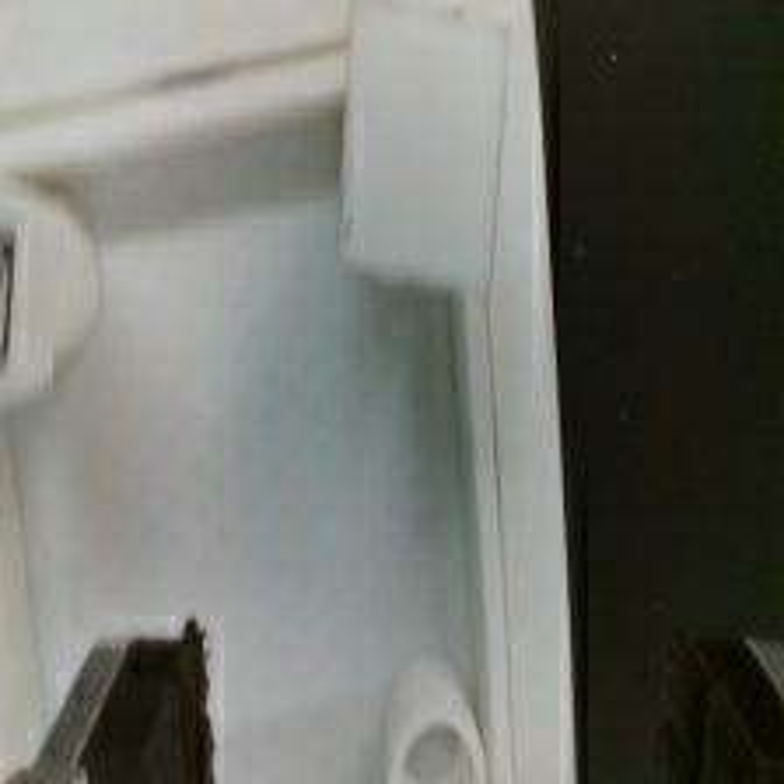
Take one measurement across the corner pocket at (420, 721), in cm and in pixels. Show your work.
True span ≈ 3.1 cm
Edge pixels: (386, 721), (474, 721)
Span in the image = 474 − 386 = 88 px
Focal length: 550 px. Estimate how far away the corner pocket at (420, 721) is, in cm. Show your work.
Distance = focal length × true span ÷ span in the image = 550 × 3.1 ÷ 88 = 19.4 cm
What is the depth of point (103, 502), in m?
0.191
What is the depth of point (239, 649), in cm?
19.8
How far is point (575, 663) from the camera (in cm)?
21.4
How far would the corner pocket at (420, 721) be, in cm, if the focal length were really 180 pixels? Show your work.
Distance = focal length × true span ÷ span in the image = 180 × 3.1 ÷ 88 = 6.3 cm
